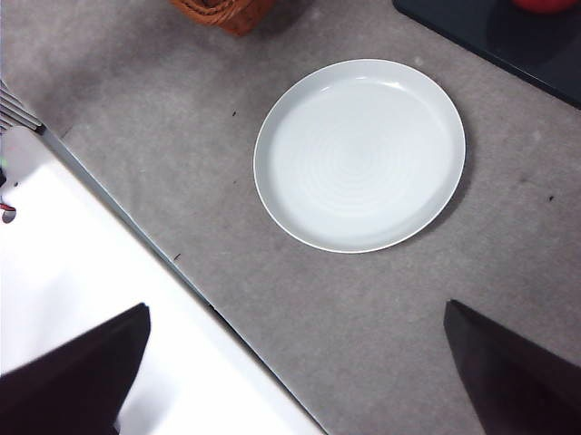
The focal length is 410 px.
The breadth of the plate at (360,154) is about 18.6 cm.
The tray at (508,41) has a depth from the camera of 36.4 cm.
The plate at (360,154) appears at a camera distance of 37.4 cm.
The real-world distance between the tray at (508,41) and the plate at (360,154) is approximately 16.3 cm.
